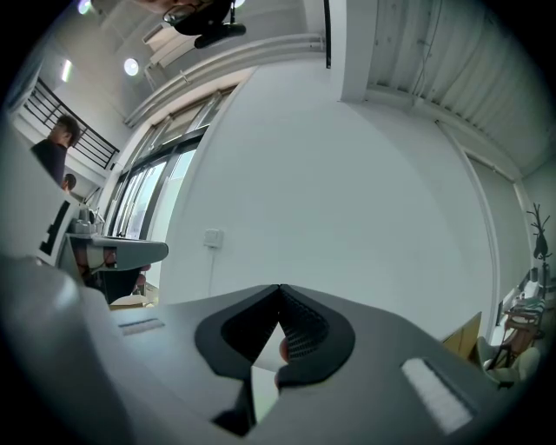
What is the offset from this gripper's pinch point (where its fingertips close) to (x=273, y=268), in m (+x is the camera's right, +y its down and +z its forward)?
(-0.023, 0.152, 0.416)

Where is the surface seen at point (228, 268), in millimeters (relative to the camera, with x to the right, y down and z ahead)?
(-235, 222, 556)

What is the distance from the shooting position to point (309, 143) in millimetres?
688

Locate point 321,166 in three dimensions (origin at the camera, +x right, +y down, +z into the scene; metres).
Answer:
(0.212, -0.272, 0.628)

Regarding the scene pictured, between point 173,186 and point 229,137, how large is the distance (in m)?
1.02

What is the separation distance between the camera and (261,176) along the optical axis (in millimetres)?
672

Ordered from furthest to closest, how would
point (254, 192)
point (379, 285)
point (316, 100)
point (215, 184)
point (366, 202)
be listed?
point (316, 100)
point (215, 184)
point (254, 192)
point (366, 202)
point (379, 285)

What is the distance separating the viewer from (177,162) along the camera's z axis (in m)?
1.45

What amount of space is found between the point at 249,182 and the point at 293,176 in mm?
231

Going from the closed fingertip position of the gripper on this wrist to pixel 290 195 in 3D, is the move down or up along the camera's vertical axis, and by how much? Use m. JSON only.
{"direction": "up", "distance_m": 0.168}

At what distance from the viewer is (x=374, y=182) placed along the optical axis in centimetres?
55.5

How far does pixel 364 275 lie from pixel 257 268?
1.448ft

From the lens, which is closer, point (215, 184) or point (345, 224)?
point (345, 224)

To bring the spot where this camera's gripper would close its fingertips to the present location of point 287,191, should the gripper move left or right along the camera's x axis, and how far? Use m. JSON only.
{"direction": "right", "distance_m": 0.039}

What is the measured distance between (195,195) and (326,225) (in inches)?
30.31

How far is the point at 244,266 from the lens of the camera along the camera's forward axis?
21.51 inches

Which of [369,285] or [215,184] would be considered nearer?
[369,285]

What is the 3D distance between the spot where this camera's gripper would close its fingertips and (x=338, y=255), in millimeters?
464

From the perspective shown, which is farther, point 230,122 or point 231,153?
point 230,122

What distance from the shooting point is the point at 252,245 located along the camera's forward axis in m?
0.57

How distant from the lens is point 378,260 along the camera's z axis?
45.4cm

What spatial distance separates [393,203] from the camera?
50.7 cm

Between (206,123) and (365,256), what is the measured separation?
263.6 centimetres

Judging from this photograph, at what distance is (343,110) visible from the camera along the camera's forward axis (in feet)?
2.46

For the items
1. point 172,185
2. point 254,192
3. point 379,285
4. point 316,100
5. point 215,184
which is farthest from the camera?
point 172,185

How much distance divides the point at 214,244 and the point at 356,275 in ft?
2.08

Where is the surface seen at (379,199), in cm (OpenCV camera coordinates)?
(46.4, -9.4, 52.7)
